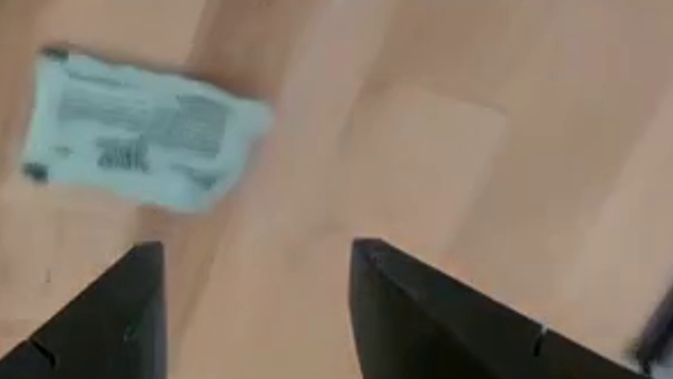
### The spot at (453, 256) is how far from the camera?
8.9 in, roughly.

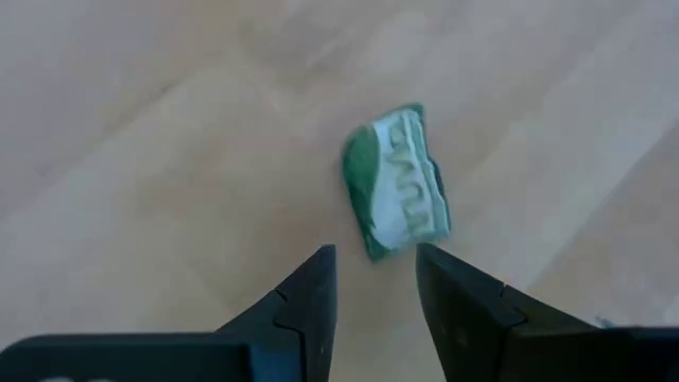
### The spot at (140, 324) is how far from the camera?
4.1 in, roughly.

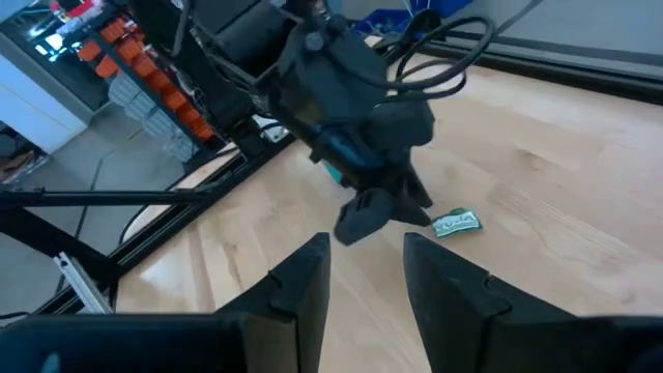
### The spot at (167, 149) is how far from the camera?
105.4 in, roughly.

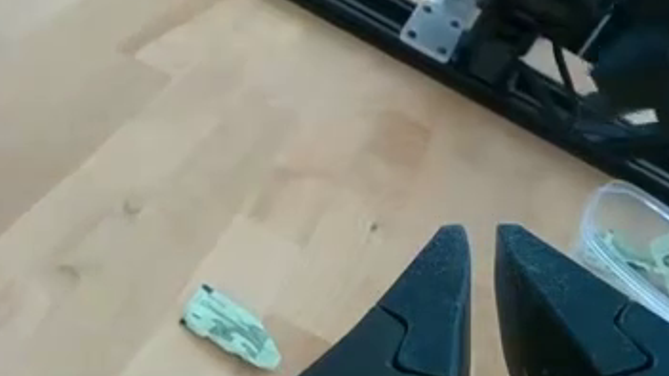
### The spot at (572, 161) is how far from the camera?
21.3 in, roughly.

